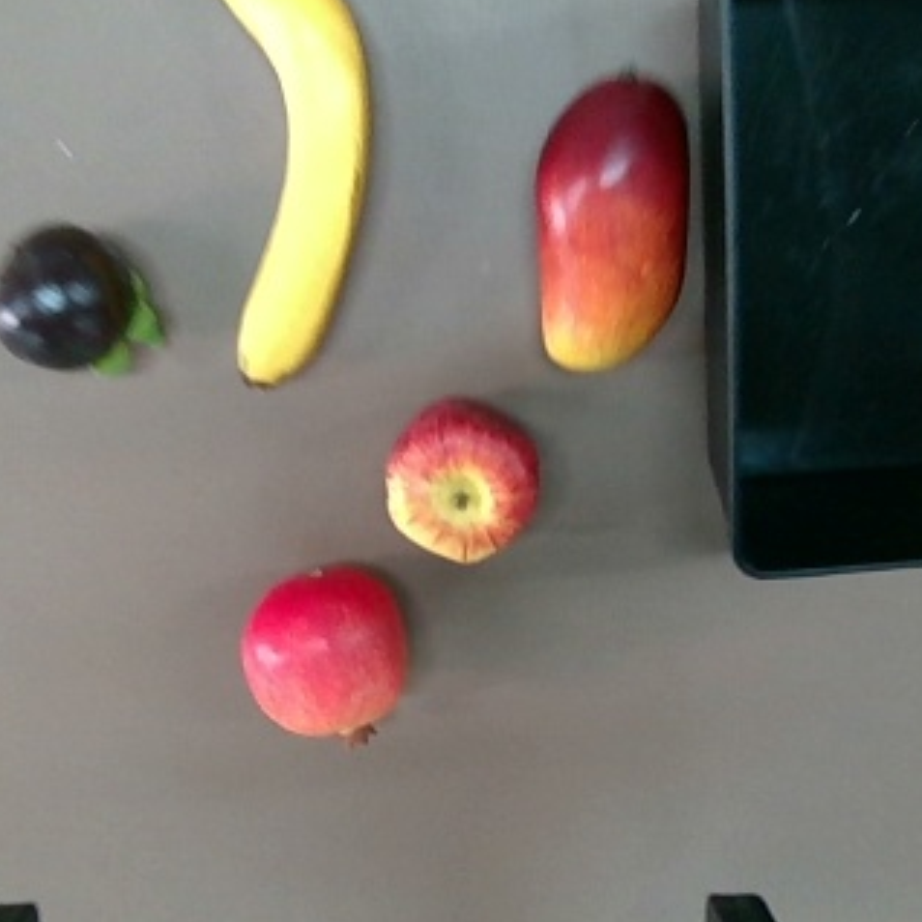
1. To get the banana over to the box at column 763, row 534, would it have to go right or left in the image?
Right.
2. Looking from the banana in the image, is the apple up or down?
Down.
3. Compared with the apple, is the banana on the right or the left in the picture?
Left.
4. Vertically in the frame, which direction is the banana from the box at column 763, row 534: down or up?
Up.
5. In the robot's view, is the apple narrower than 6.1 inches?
Yes.
